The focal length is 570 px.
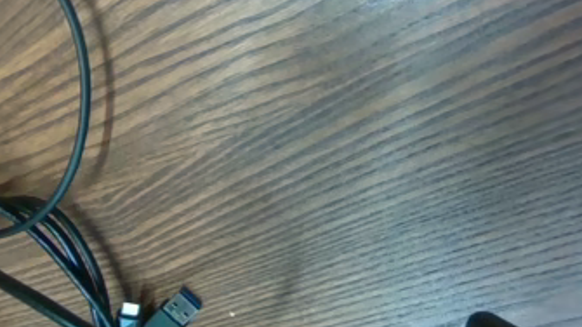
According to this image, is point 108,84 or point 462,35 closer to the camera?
point 462,35

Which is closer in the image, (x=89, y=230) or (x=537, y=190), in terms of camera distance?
(x=537, y=190)

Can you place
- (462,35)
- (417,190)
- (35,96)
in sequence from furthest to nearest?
(35,96), (417,190), (462,35)

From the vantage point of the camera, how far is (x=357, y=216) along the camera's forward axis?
21.0 cm

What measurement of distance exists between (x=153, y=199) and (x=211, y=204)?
2.6 centimetres

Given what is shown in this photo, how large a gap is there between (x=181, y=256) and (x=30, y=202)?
7.5 centimetres

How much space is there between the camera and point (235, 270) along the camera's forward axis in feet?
0.768

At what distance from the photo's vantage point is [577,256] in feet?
0.637

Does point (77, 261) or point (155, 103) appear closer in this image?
point (155, 103)

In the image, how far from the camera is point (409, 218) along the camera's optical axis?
0.205 meters

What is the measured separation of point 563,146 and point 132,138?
15.0 centimetres

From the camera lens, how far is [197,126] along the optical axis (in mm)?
215

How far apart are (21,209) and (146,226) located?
5.8 cm

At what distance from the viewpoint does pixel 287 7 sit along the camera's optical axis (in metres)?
0.190

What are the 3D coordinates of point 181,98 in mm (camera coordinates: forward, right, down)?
(213, -42, -25)

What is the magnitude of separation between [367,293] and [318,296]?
0.019 metres

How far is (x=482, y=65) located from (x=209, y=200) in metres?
0.110

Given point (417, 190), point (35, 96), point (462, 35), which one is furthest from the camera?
point (35, 96)

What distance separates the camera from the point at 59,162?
0.790ft

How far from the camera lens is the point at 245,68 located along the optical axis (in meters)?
0.201

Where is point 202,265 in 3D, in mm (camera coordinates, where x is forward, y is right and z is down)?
(238, -38, 43)

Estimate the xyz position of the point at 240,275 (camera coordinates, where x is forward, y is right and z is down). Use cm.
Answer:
(23.4, -2.2, 4.6)

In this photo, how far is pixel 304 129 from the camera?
0.204 m
